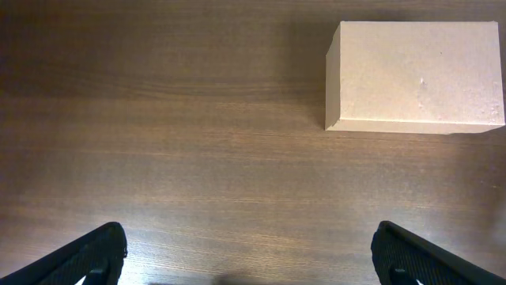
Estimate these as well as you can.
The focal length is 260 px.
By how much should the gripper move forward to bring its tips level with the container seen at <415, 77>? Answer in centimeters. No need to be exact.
26
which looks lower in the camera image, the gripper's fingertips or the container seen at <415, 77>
the gripper's fingertips
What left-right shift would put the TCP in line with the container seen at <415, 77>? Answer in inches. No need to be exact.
right by 8
